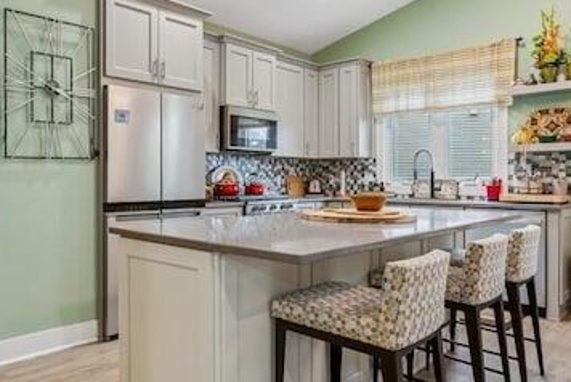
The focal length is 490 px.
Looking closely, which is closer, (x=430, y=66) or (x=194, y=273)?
(x=194, y=273)

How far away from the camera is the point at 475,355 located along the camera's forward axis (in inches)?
85.1

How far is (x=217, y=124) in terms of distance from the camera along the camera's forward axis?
4.72 meters

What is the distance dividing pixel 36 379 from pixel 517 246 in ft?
8.76

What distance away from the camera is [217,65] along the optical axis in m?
4.67

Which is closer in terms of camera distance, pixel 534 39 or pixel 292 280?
pixel 292 280

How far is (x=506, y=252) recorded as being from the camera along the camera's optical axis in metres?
2.43

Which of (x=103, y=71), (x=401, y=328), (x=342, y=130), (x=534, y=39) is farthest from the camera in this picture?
(x=342, y=130)

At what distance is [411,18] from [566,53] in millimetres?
1520

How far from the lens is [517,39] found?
485 centimetres

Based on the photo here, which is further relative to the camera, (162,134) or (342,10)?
(342,10)

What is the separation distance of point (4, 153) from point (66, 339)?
1.25 meters

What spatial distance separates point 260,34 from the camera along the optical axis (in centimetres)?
546

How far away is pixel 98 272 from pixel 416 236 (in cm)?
220

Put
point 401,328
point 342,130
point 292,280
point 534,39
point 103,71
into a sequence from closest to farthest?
1. point 401,328
2. point 292,280
3. point 103,71
4. point 534,39
5. point 342,130

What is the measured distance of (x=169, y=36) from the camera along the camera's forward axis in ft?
11.6

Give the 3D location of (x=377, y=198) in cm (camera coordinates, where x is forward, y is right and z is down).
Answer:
(254, 44, 3)

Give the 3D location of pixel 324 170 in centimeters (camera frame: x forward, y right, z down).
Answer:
(622, 45, -25)

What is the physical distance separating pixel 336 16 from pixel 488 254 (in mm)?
3809

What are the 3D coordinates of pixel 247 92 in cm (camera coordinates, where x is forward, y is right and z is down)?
(493, -40, -99)

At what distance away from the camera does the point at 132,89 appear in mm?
3288

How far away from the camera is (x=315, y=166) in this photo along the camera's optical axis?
20.6ft

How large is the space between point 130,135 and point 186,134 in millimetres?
489
